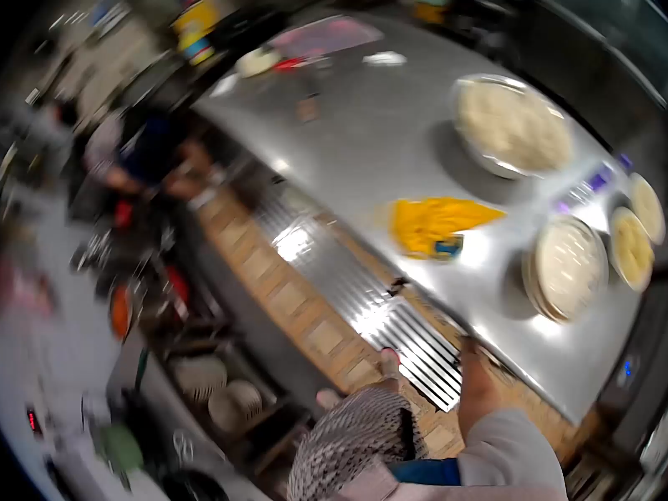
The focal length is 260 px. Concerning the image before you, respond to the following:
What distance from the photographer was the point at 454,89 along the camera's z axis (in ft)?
1.58

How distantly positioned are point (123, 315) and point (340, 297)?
3.735 feet

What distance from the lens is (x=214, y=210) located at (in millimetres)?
1598

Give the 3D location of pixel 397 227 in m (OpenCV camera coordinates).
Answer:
(0.144, -0.053, 0.569)

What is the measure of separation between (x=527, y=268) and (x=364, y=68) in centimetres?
79.1

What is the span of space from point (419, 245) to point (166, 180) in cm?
169.4

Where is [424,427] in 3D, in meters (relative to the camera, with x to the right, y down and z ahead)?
(0.492, 1.007, 1.137)

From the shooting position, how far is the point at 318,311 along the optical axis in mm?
1412

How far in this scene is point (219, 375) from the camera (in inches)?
43.27

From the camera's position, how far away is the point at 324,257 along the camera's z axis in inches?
56.73

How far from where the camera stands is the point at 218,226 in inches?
61.97

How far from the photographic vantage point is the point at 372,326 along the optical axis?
1.34 m

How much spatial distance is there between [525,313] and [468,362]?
0.622 ft

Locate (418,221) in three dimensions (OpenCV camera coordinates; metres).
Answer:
(0.185, -0.064, 0.539)

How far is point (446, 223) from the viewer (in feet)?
1.74

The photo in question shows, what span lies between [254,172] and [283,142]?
105.5 cm

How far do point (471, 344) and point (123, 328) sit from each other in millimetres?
1325

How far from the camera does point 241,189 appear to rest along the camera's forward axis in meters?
1.67
